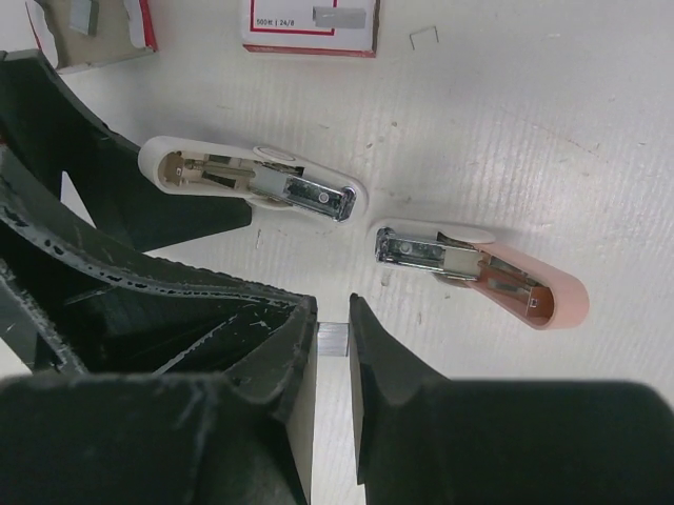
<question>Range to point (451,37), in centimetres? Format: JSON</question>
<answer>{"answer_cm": 19.5}</answer>
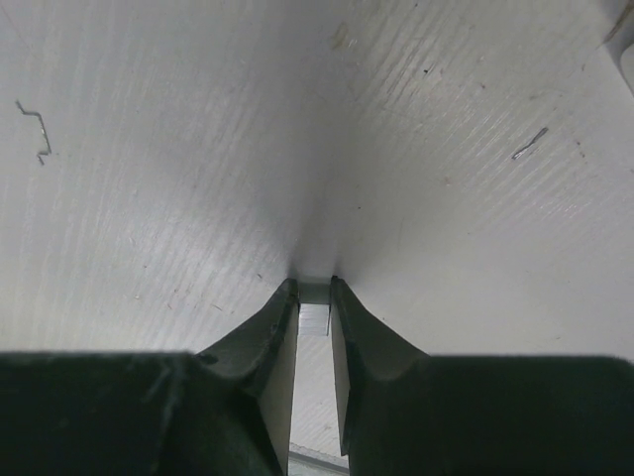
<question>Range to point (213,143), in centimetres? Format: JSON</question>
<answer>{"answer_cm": 11.7}</answer>
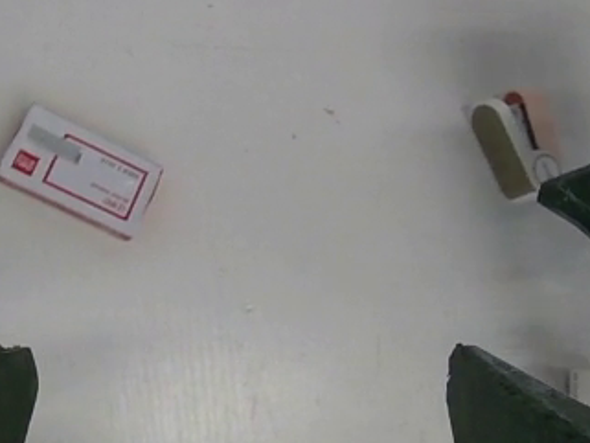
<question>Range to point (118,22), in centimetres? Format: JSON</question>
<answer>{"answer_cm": 36.6}</answer>
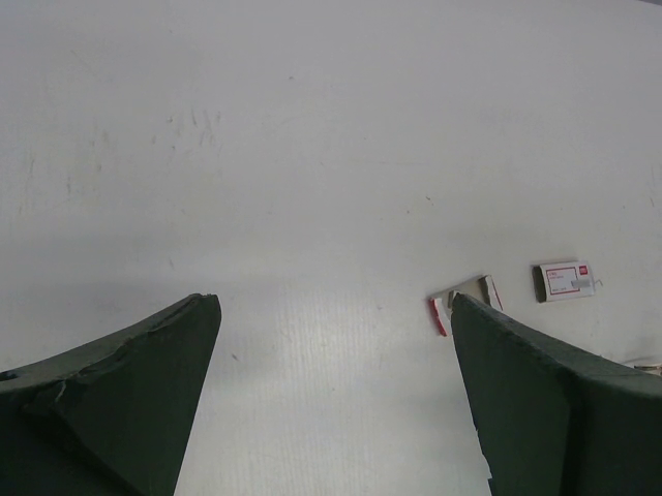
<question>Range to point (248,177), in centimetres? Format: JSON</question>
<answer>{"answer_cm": 35.5}</answer>
